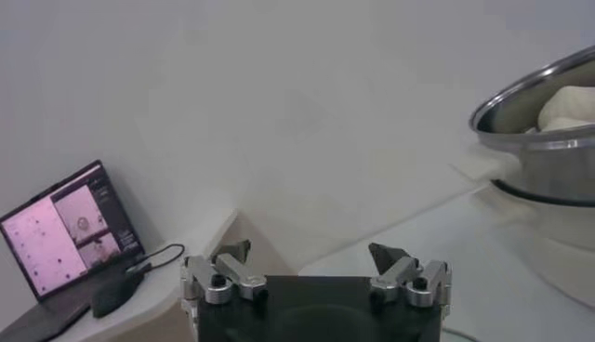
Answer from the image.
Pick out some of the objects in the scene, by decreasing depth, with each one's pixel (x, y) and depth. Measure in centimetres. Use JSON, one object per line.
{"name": "black laptop", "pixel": [75, 236], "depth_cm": 74.8}
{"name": "black computer mouse", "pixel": [114, 294], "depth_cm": 48.7}
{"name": "white plush object", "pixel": [571, 106], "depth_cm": 36.6}
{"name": "silver metal pot", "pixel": [558, 166], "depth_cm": 27.1}

